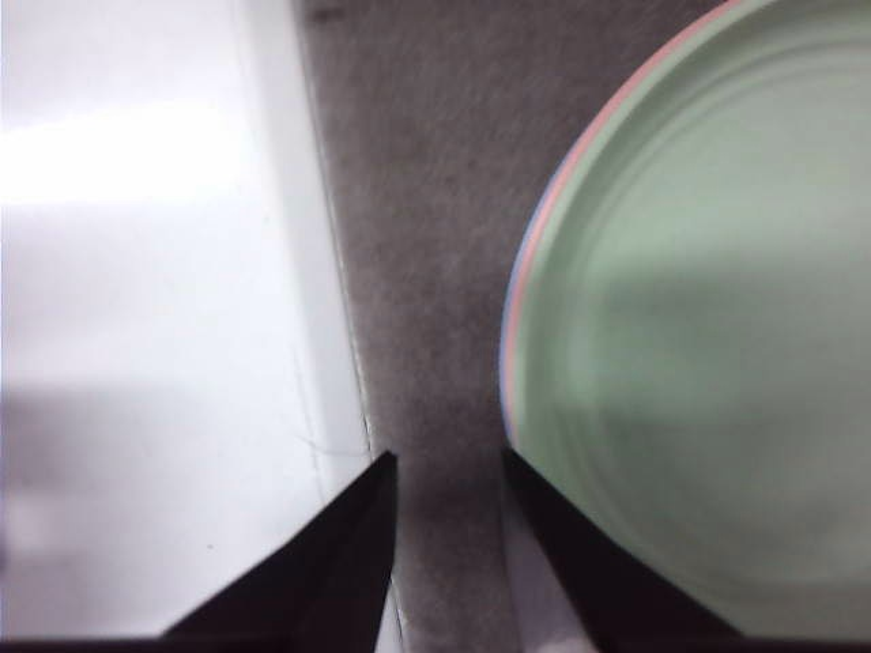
<question>vertical distance from gripper axis to the green plate at column 687, row 332 (tool frame)?</question>
<answer>up by 0.001 meters</answer>
<question>What's the camera's distance to the green plate at column 687, row 332?</question>
<answer>about 0.190 meters</answer>
